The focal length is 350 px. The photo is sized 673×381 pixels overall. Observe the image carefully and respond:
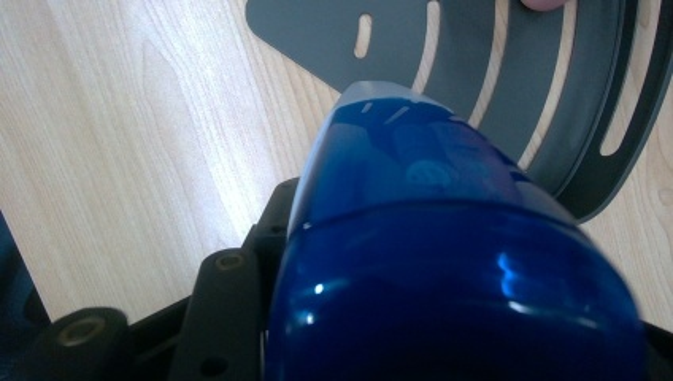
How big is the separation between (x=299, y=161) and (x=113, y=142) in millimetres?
116

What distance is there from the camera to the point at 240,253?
0.082 metres

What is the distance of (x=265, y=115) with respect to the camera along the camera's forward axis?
0.694ft

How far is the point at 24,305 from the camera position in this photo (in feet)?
0.959

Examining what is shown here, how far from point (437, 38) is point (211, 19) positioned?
0.440 feet

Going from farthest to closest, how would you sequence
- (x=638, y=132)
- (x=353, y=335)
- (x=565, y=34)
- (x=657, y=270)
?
(x=657, y=270)
(x=565, y=34)
(x=638, y=132)
(x=353, y=335)

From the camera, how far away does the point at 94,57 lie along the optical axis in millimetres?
206

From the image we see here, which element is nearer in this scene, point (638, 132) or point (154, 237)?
point (638, 132)

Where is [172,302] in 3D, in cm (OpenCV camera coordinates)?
(-10.9, 7.5, 22.8)

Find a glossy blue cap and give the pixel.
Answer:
(445,262)

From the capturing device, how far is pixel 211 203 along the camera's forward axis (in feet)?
0.717

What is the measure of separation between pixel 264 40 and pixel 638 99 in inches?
8.19

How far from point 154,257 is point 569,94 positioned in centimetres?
27.8

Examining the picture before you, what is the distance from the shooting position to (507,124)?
0.210 metres

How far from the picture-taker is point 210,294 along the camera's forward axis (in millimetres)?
69

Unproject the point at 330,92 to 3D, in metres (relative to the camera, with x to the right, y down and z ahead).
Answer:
(-0.003, -0.059, 0.209)

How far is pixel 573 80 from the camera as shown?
0.674 feet

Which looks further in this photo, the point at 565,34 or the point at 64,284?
the point at 64,284
